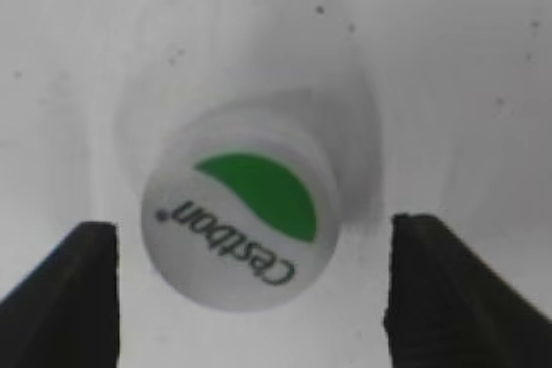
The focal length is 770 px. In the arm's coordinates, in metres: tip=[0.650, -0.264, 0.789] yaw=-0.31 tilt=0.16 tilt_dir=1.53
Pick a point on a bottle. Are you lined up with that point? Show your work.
Bottle: pixel (241, 209)
Going straight down, the gripper lands at: (257, 276)
Error right in the picture ≈ -0.002 m
Error up in the picture ≈ 0.013 m
Picture right, in the arm's axes = (cos(yaw), sin(yaw)) = (cos(-0.31), sin(-0.31)) = (0.952, -0.305)
Picture up, in the arm's axes = (-sin(yaw), cos(yaw)) = (0.305, 0.952)
Move = error right × picture right + error up × picture up = -0.002 × (0.952, -0.305) + 0.013 × (0.305, 0.952) = (0.002, 0.013) m
Target = tip + move = (0.650, -0.264) + (0.002, 0.013) = (0.652, -0.251) m
Length of the move = √(0.002² + 0.013²) = 0.013 m
Lined up (within 0.02 m)? 0.013 < 0.02, so yes
